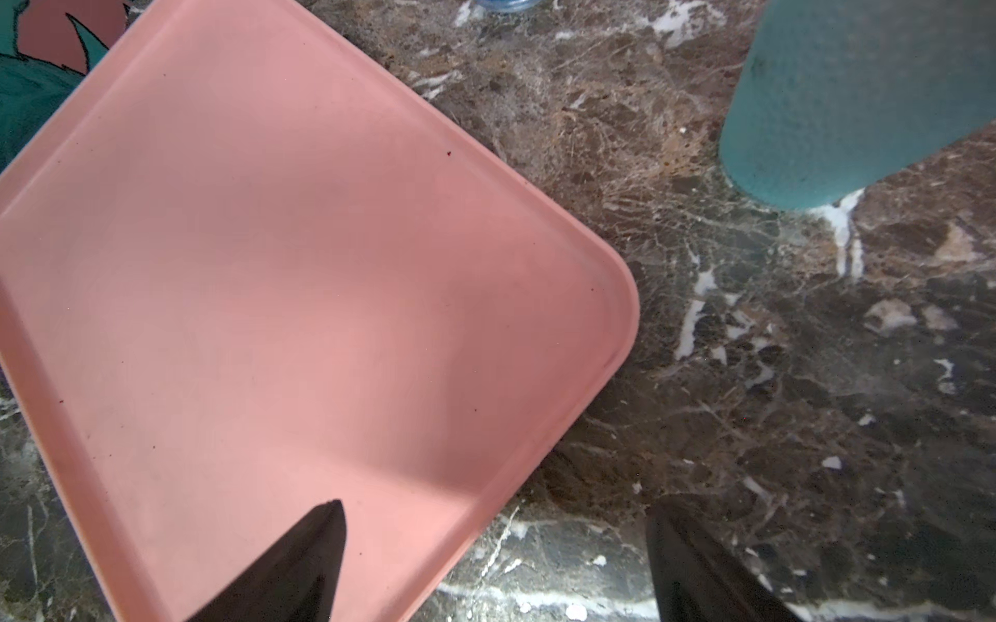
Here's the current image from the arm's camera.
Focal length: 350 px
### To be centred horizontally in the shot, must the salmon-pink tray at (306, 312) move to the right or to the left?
Right.

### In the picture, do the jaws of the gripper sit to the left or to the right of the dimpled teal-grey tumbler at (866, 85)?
Left.

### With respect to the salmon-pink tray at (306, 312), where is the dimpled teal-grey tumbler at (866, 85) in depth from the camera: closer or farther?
Closer.

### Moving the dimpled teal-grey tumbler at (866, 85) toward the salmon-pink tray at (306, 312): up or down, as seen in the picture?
Down.

